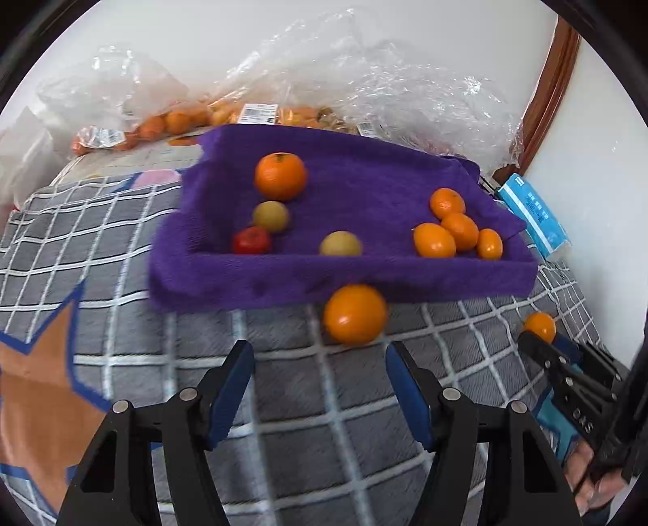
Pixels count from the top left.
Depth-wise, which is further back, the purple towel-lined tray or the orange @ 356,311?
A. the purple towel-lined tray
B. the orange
A

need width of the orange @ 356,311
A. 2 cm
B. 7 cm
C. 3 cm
C

